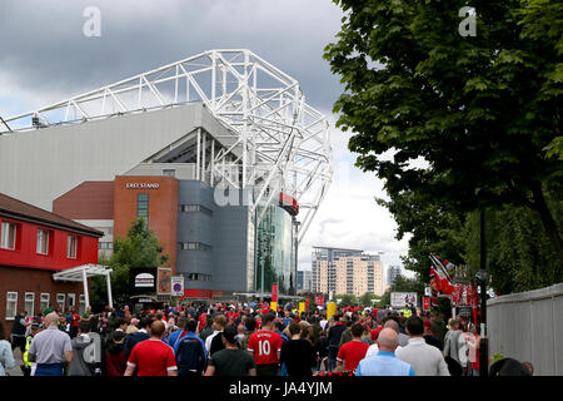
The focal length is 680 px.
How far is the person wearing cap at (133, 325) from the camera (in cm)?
1282.8
